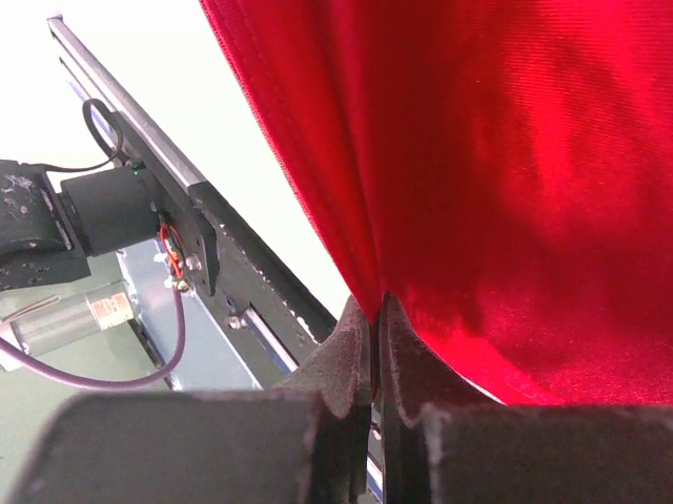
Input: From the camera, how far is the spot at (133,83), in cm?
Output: Approximately 36.4 centimetres.
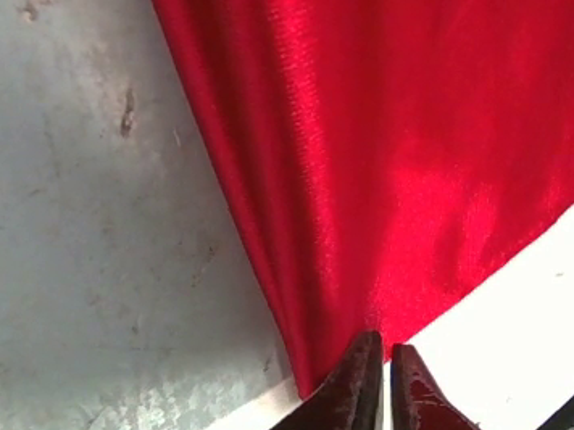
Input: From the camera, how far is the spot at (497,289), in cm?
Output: Approximately 18.7 centimetres.
